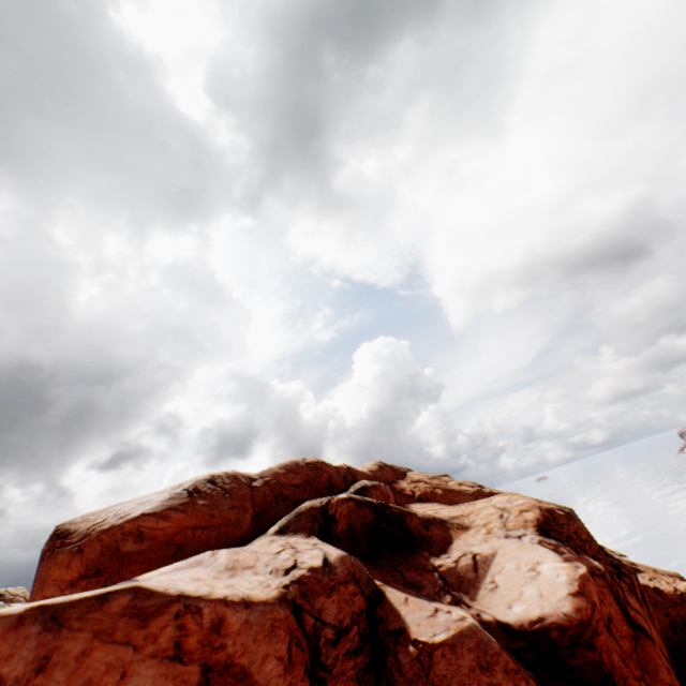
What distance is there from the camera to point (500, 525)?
22156mm

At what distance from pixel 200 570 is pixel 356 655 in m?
7.32

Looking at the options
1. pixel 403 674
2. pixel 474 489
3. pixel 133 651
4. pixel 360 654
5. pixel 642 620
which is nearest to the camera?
pixel 133 651

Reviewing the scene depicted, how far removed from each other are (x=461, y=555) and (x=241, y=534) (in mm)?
13935

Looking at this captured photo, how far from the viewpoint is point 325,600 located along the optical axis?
14.4 m

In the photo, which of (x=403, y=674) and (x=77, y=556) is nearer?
(x=403, y=674)

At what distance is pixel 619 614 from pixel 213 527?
22.0 meters

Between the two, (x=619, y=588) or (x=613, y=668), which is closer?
(x=613, y=668)

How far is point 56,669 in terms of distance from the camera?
29.2 feet

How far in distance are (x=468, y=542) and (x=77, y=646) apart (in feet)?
62.6

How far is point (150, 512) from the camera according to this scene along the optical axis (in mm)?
20250

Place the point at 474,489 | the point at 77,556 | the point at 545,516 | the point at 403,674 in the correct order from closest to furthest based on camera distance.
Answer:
1. the point at 403,674
2. the point at 77,556
3. the point at 545,516
4. the point at 474,489

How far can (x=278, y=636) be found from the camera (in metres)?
12.1

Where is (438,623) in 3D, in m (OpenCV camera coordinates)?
(3.79, 11.06, 13.54)

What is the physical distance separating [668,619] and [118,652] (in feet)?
98.1

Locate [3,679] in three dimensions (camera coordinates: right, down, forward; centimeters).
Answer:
(-804, 797, 813)

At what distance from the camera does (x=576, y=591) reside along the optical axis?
14688mm

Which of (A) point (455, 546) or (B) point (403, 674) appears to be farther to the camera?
(A) point (455, 546)

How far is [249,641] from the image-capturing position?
37.0 ft

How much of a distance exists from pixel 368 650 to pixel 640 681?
437 inches

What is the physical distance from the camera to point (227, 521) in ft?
74.0

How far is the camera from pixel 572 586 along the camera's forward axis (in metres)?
14.9

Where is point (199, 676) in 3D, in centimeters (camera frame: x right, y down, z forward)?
(-435, 1015, 1043)
